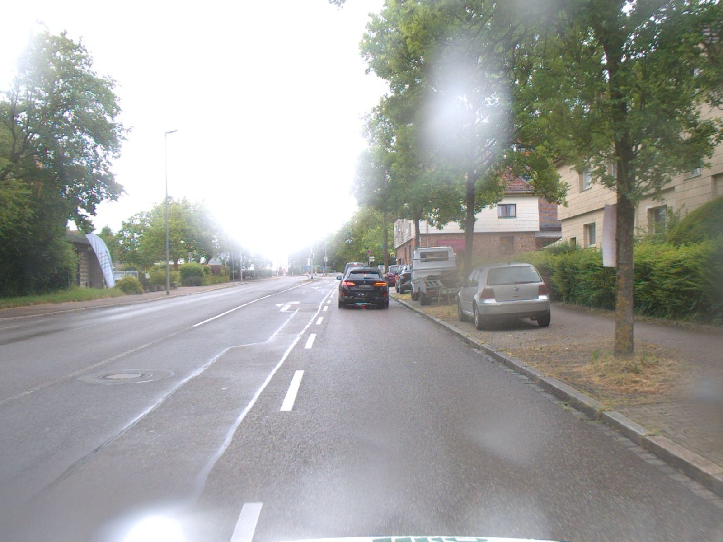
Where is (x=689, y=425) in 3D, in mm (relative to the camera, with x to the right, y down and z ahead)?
(2981, 1336, 6511)

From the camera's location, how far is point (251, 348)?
14.1 metres

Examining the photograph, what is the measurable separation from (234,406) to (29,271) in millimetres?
35294

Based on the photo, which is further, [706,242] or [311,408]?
[706,242]

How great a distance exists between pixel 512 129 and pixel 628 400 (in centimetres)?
1586

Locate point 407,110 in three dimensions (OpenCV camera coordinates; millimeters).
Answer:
(1426, -4759, 22578)

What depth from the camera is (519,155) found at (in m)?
20.5

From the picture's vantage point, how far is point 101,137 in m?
35.1

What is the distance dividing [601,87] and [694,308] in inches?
309

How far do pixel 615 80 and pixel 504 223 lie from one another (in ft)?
163

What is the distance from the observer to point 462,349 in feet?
44.8

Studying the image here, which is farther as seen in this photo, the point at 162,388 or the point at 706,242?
the point at 706,242

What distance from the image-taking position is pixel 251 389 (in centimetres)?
918

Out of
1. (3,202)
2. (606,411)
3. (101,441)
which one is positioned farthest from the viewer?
(3,202)

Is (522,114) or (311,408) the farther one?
(522,114)

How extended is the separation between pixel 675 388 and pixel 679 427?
218 cm

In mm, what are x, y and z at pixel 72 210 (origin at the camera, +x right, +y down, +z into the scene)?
(-13531, -2691, 34751)

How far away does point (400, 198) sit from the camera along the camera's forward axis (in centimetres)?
3286

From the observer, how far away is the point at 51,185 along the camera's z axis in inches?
1393

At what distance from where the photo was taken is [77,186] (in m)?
35.2

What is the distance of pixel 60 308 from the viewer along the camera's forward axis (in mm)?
34093

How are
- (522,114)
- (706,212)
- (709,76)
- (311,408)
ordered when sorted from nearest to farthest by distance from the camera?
(311,408) → (709,76) → (706,212) → (522,114)

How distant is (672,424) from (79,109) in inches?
1340
